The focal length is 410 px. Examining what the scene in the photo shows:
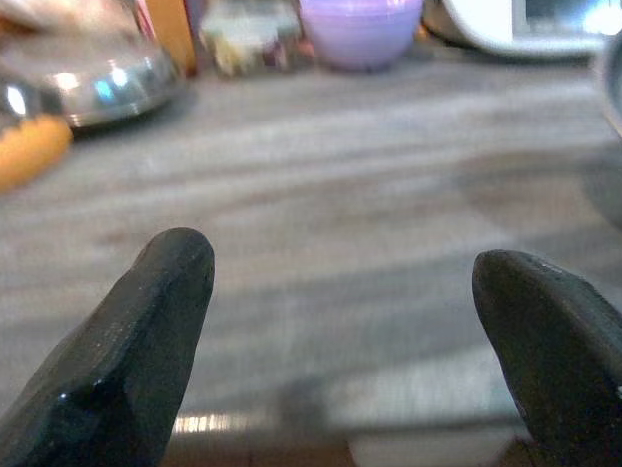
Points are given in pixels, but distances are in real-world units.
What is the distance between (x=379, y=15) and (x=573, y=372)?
1.377 ft

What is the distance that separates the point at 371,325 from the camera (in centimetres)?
17.2

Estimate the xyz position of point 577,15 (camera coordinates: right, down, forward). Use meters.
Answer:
(0.284, -0.233, 0.428)

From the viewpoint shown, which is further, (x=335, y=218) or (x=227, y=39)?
(x=227, y=39)

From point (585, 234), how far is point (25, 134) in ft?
1.173

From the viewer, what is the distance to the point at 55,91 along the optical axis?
0.326 meters

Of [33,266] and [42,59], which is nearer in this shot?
[33,266]

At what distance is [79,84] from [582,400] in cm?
37.8

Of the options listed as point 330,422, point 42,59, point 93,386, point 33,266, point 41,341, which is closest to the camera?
point 93,386

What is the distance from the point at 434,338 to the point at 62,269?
0.182 metres

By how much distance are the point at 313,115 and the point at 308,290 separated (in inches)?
8.30

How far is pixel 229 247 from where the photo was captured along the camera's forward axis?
8.53 inches

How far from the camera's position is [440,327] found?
170 mm

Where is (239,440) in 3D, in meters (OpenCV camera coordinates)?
(-0.025, 0.071, 0.140)

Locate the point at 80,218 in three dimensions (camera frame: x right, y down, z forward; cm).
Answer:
(-13.6, -0.9, 24.2)

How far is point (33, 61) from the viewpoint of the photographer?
0.328 m

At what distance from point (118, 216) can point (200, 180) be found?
5.7cm

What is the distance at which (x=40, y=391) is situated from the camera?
0.184 ft

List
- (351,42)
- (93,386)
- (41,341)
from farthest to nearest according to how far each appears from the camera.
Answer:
1. (351,42)
2. (41,341)
3. (93,386)

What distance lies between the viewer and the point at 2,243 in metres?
0.225

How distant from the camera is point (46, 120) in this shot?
11.79 inches

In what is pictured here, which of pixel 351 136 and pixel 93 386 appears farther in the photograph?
pixel 351 136

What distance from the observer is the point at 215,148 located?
0.309m
